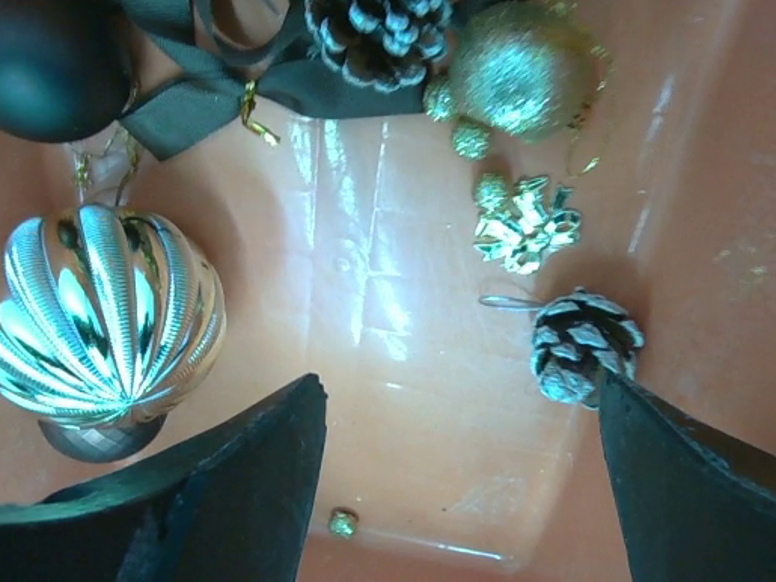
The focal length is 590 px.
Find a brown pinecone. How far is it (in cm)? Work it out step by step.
Pixel: (377, 2)
Edge pixels: (306, 18), (448, 18)
Size in pixels = 448 - 306 = 142 px
Physical size ~ 3.9 cm
Distance from the camera = focal length * physical size / size in pixels = 590 * 3.9 / 142 = 16.2 cm
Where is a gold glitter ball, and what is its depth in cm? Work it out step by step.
Pixel: (525, 62)
Edge pixels: (459, 43), (593, 94)
Size in pixels = sqrt((593 - 459)**2 + (94 - 43)**2) = 143 px
Physical size ~ 4.0 cm
Distance from the camera = focal length * physical size / size in pixels = 590 * 4.0 / 143 = 16.5 cm
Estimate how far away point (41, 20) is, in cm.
16.0
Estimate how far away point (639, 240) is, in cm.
20.9
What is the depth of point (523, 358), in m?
0.24
